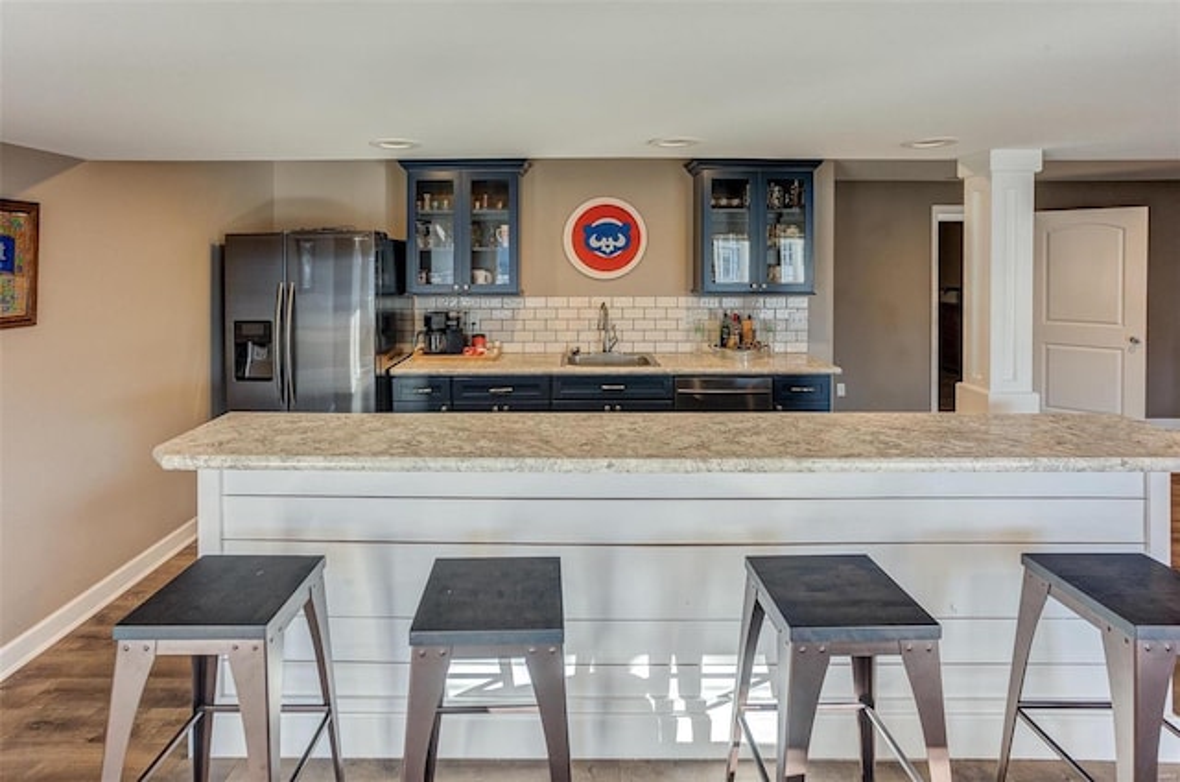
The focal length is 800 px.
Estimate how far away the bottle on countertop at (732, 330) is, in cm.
520.7
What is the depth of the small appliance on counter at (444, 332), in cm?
513.7
